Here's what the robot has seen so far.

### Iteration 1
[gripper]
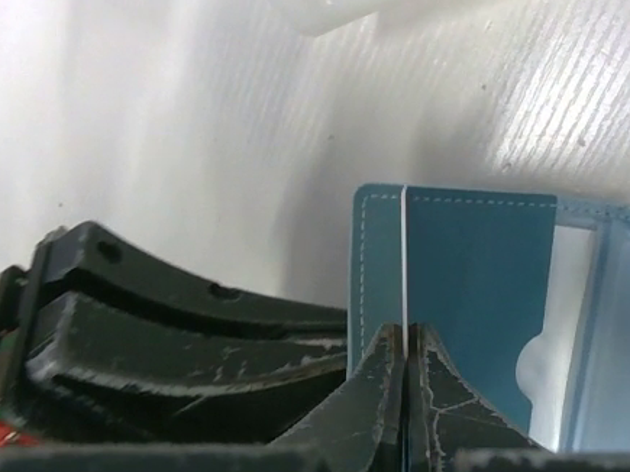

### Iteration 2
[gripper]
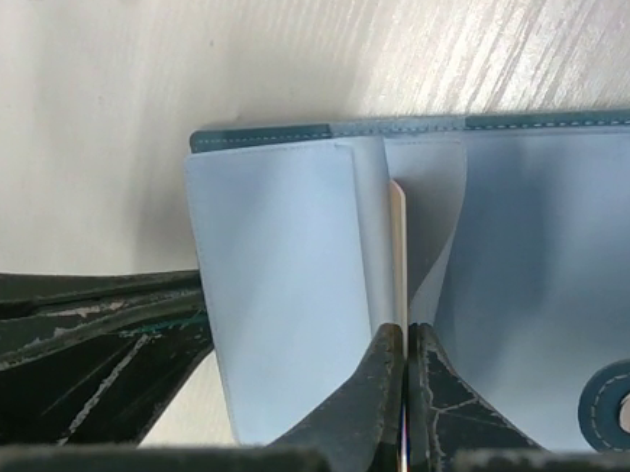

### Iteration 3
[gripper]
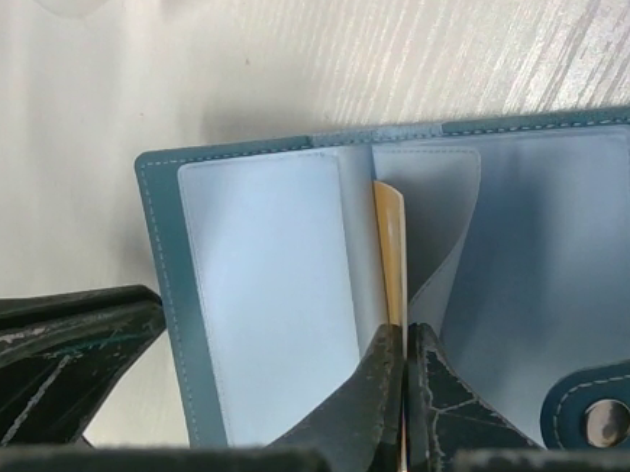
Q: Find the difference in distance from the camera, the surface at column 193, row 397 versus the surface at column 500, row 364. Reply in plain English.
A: Something like 2in.
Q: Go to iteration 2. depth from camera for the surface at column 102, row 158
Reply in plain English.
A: Around 10in.
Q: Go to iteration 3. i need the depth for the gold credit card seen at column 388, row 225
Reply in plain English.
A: Depth: 6in.
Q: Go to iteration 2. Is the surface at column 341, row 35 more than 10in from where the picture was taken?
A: No.
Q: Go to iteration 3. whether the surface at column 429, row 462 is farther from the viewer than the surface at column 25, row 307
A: No.
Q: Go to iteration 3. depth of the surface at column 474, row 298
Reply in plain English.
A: That's 6in.
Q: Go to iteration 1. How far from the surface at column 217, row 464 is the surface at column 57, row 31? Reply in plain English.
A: Around 13in, point to point.
